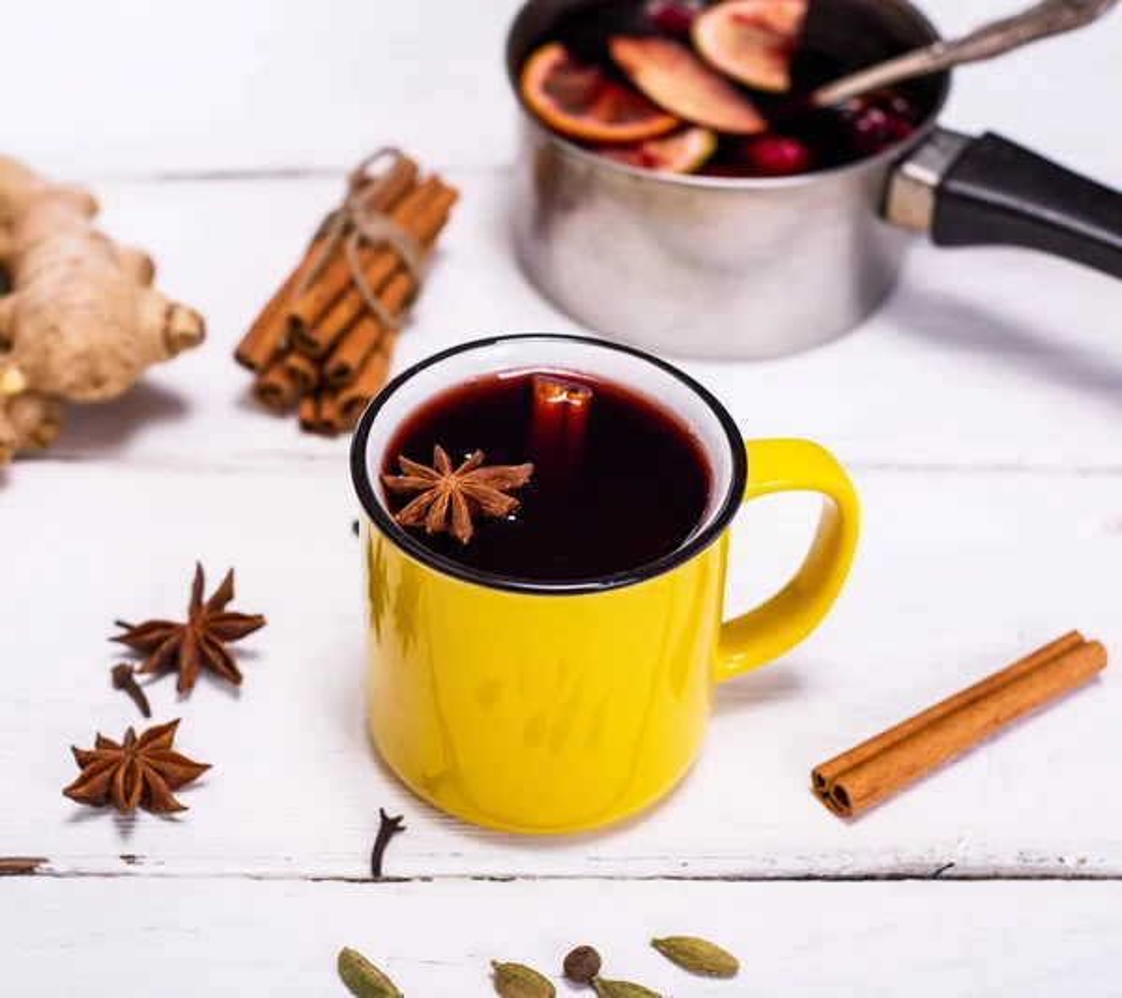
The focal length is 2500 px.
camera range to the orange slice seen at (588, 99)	70.4 centimetres.
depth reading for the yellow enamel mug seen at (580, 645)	52.1 centimetres.
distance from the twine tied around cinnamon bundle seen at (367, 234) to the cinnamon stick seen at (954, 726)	22.1 centimetres.
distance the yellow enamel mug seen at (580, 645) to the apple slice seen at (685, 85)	24.5 centimetres.
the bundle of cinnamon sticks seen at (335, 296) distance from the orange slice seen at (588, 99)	9.5 centimetres.
